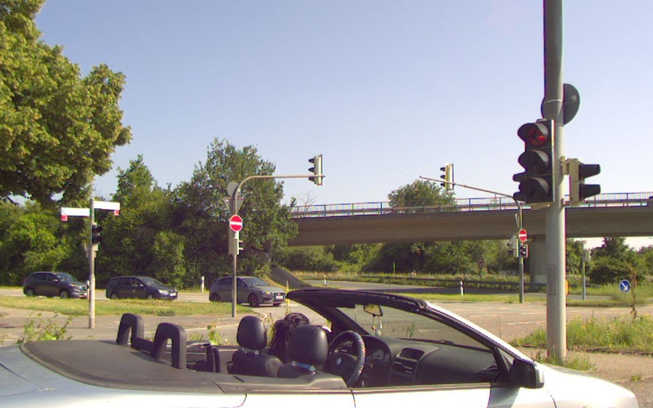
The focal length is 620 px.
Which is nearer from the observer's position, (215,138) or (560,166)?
(560,166)

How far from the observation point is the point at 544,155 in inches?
357

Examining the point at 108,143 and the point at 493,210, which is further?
the point at 493,210

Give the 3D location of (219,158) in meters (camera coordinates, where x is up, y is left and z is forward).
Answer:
(3.55, 8.80, 49.96)

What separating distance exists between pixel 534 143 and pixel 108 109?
17.6 meters

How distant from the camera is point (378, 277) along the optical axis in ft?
241

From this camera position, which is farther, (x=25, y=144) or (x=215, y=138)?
(x=215, y=138)

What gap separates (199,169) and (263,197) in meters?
5.57

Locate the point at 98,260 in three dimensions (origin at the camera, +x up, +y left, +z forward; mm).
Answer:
(-4367, 18489, 48140)

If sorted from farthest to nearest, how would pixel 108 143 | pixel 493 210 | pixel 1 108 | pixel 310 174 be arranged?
pixel 493 210, pixel 310 174, pixel 108 143, pixel 1 108

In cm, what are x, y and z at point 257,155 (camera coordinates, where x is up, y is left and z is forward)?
(385, 598, 5207)

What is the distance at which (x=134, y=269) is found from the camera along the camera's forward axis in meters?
48.0

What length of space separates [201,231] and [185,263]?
2.70 metres

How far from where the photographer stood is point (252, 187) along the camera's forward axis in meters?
51.0

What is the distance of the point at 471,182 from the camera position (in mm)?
31677

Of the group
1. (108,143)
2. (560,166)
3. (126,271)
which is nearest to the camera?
(560,166)

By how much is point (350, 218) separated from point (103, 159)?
37573 millimetres

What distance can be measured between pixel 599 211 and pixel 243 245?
30875 mm

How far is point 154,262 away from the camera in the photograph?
46288mm

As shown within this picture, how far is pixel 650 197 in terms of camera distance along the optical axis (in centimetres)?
5406

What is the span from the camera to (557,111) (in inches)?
371

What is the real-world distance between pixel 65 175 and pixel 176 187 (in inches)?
1094

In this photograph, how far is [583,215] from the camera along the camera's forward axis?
57.4m
